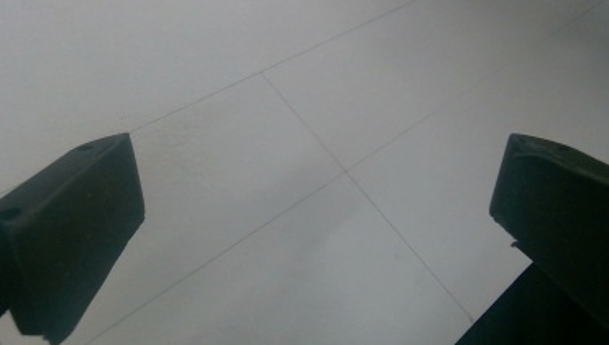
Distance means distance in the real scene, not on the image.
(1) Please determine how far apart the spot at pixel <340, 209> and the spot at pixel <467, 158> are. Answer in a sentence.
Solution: A straight line from the spot at pixel <340, 209> to the spot at pixel <467, 158> would be 9.7 centimetres long.
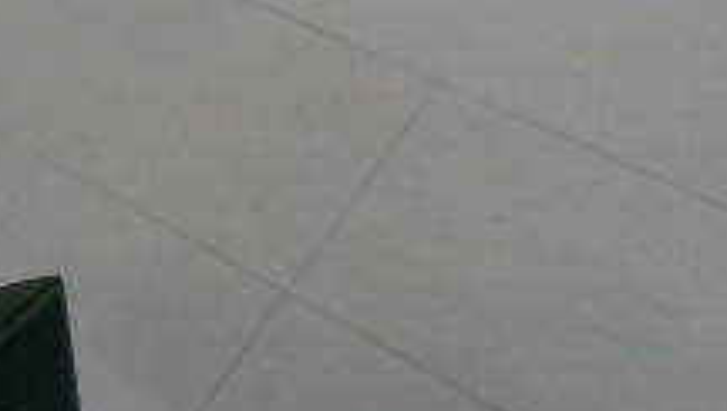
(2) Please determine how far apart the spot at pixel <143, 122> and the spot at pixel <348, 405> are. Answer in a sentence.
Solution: A straight line from the spot at pixel <143, 122> to the spot at pixel <348, 405> would be 11.9 centimetres long.
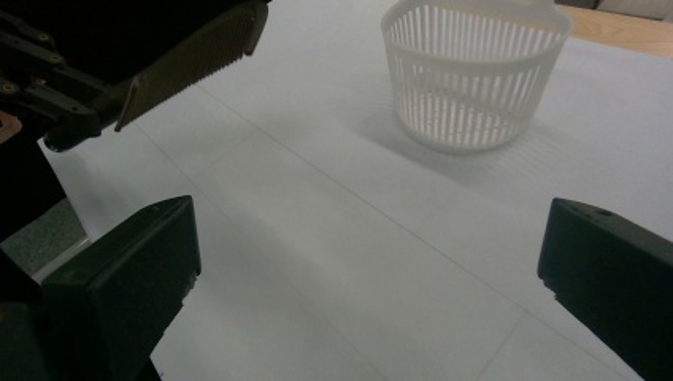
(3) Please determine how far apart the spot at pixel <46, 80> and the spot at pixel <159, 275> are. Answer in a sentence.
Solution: A straight line from the spot at pixel <46, 80> to the spot at pixel <159, 275> would be 25.2 centimetres long.
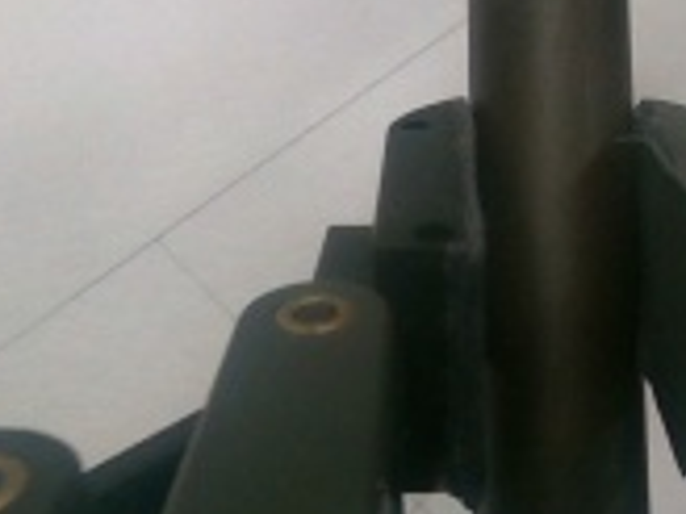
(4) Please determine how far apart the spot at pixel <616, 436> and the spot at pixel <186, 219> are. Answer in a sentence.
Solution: A straight line from the spot at pixel <616, 436> to the spot at pixel <186, 219> would be 16.4 centimetres long.
